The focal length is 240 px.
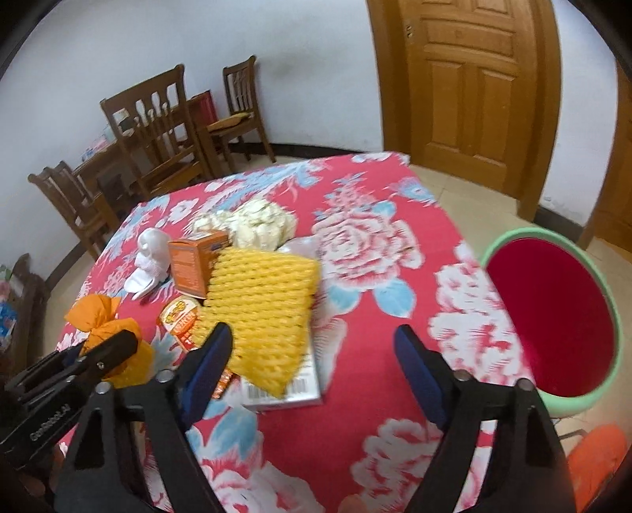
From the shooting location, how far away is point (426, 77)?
0.993 metres

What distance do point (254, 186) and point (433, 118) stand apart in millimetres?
1361

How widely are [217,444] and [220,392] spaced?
0.041 meters

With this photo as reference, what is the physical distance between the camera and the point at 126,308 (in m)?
0.228

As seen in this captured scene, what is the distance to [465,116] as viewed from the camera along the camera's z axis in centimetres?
101.2

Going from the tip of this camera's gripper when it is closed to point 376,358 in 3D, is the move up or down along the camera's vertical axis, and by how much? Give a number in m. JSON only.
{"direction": "down", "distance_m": 0.031}

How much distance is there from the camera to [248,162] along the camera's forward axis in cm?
197.6

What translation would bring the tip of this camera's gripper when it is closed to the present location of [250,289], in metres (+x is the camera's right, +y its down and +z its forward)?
(-0.041, -0.019, 0.019)

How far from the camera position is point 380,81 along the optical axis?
1017 millimetres

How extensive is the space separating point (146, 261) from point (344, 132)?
1533 mm

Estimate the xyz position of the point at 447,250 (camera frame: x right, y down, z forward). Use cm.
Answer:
(13.1, -1.1, 21.4)

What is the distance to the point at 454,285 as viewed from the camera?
0.607 feet

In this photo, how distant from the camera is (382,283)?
201 millimetres

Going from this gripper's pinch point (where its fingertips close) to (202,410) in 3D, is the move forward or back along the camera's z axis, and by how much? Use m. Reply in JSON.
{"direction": "back", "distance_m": 0.061}

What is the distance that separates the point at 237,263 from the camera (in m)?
0.159

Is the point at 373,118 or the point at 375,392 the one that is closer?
the point at 375,392

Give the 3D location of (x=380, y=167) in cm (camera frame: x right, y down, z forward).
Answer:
(10.7, -15.0, 35.6)

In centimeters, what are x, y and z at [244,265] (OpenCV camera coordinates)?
(-4.6, 0.3, 15.6)

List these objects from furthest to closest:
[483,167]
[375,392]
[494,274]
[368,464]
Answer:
[483,167] → [494,274] → [375,392] → [368,464]

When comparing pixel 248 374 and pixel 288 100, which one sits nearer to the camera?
pixel 248 374

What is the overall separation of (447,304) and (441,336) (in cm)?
3.1

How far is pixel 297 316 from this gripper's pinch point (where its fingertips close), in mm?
13

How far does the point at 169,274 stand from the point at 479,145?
5.186ft

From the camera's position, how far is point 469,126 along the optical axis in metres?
1.041

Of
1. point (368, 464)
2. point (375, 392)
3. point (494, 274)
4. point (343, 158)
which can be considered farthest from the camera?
point (343, 158)

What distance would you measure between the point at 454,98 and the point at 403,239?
1.377 meters

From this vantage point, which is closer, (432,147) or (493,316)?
(493,316)
